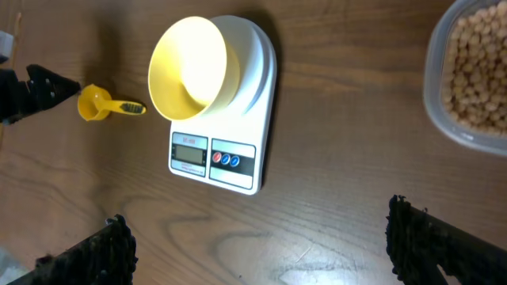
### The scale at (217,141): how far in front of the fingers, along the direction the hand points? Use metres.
0.233 m.

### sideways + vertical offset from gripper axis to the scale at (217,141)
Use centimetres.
You'd move 4.5 cm left and 6.8 cm down.

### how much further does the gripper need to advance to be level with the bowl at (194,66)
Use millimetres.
About 271 mm, forward only.

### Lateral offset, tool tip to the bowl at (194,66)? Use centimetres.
Something like 7.5 cm left.

